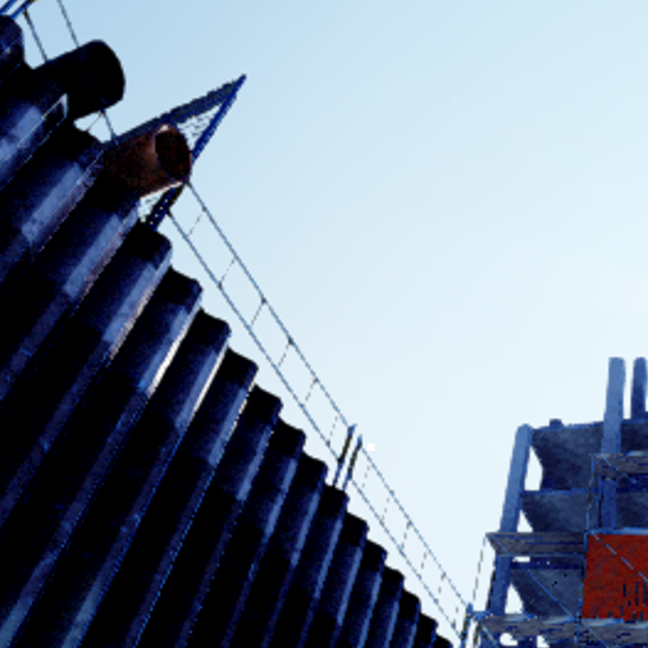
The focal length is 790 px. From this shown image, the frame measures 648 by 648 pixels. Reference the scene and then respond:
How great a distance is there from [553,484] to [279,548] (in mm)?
38933

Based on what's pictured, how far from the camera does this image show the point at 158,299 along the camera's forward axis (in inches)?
260

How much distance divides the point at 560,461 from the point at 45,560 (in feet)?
134

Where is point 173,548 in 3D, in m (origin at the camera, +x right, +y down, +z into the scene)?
(-1.21, 1.79, 5.99)

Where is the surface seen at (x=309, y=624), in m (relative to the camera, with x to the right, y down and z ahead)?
(-0.19, 2.90, 7.43)

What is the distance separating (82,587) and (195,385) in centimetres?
203

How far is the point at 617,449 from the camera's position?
3895cm

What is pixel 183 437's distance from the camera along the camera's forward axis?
258 inches

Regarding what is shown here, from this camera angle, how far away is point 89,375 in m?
5.55

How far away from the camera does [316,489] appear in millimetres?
7967

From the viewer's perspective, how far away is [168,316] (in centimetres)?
652

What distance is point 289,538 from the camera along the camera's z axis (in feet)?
24.6

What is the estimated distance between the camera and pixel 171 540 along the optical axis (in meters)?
5.98

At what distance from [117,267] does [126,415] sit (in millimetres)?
1233

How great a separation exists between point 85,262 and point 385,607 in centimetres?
542

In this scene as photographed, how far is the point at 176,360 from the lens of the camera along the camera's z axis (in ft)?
21.8

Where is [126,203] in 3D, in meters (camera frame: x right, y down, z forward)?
(-1.63, -0.95, 6.25)
